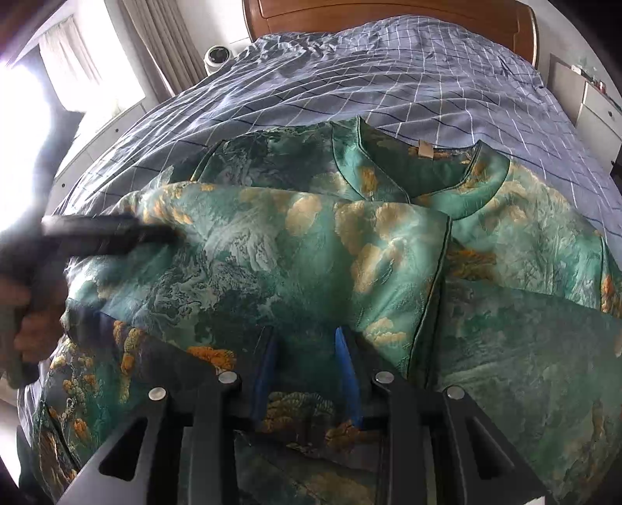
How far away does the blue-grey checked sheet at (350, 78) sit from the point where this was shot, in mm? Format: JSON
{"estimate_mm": 404}
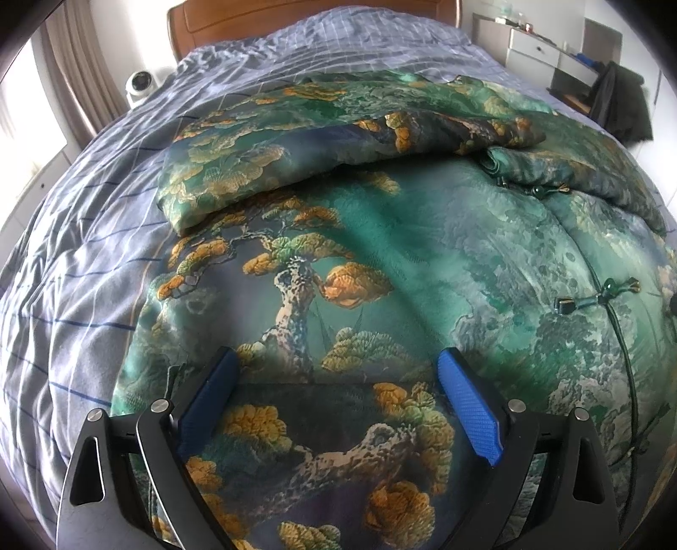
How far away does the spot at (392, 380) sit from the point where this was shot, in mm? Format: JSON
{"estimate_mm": 89}
